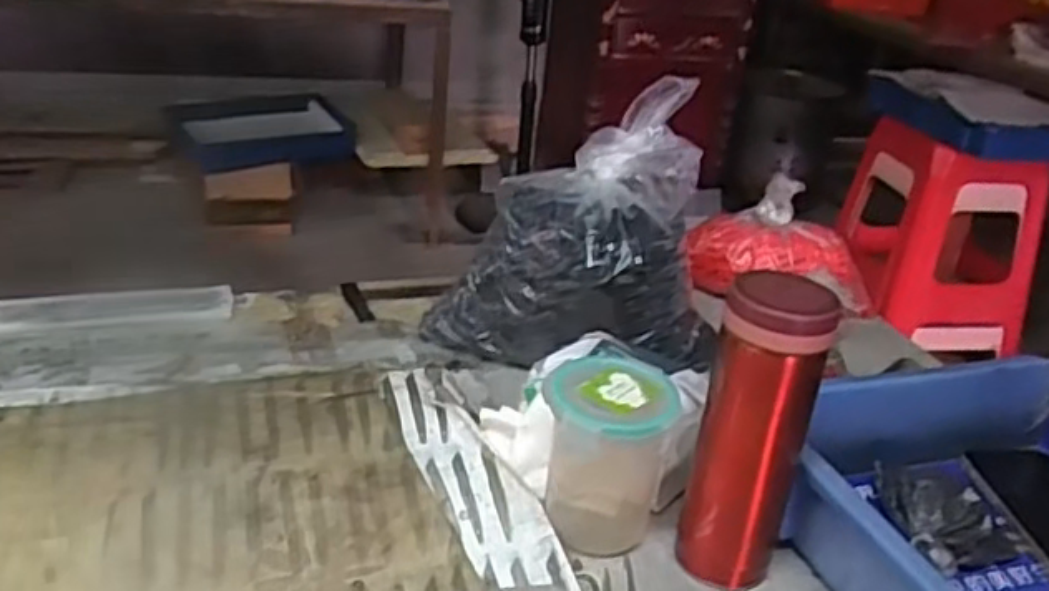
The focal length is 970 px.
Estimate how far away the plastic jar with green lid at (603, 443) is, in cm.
59.4
